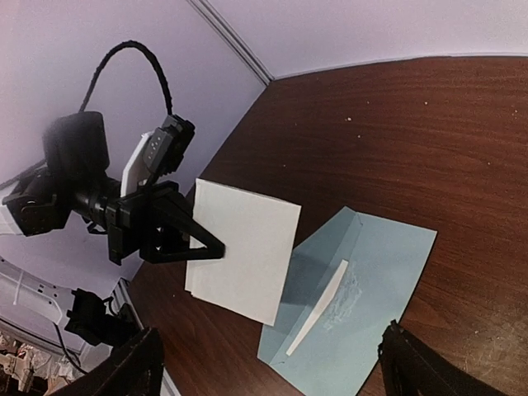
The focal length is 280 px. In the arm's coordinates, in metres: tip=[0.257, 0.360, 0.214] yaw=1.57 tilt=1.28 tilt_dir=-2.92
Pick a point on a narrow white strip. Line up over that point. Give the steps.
Narrow white strip: at (327, 296)
Spot straight below the gripper: (400, 376)
Gap right in the picture ≈ -0.063 m
Gap up in the picture ≈ 0.107 m
Picture right, in the arm's axes = (cos(yaw), sin(yaw)) = (cos(1.57), sin(1.57)) = (0.001, 1.000)
Picture up, in the arm's axes = (-sin(yaw), cos(yaw)) = (-1.000, 0.001)
Move = gap right · picture right + gap up · picture up = -0.063 · (0.001, 1.000) + 0.107 · (-1.000, 0.001) = (-0.107, -0.063) m
Goal = tip + move = (0.257, 0.360) + (-0.107, -0.063) = (0.150, 0.297) m
Distance to move = √((-0.107)² + (-0.063)²) = 0.124 m
Lined up to begin with (within 0.02 m)? 0.124 ≥ 0.02, so no
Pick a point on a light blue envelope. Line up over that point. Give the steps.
Light blue envelope: at (385, 252)
Spot straight below the gripper: (400, 376)
Gap right in the picture ≈ 0.016 m (measured parallel to the ground, though from here the point appears left of the landing spot)
Gap up in the picture ≈ 0.135 m
Picture right, in the arm's axes = (cos(yaw), sin(yaw)) = (cos(1.57), sin(1.57)) = (0.001, 1.000)
Picture up, in the arm's axes = (-sin(yaw), cos(yaw)) = (-1.000, 0.001)
Move = gap right · picture right + gap up · picture up = 0.016 · (0.001, 1.000) + 0.135 · (-1.000, 0.001) = (-0.135, 0.016) m
Goal = tip + move = (0.257, 0.360) + (-0.135, 0.016) = (0.122, 0.376) m
Distance to move = √((-0.135)² + 0.016²) = 0.136 m
Lined up to begin with (within 0.02 m)? 0.136 ≥ 0.02, so no
